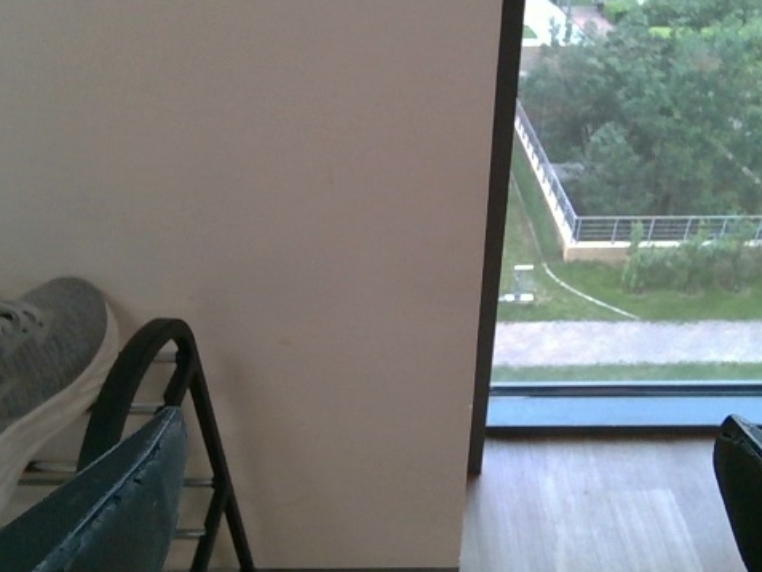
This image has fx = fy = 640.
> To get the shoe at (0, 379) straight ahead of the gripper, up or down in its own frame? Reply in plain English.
In the gripper frame, pointing straight at the shoe at (0, 379) requires the gripper to move down.
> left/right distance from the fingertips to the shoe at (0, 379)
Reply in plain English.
For the shoe at (0, 379): 27.0 centimetres to the left.
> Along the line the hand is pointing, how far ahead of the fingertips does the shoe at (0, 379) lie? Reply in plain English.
25.1 centimetres from the fingertips.
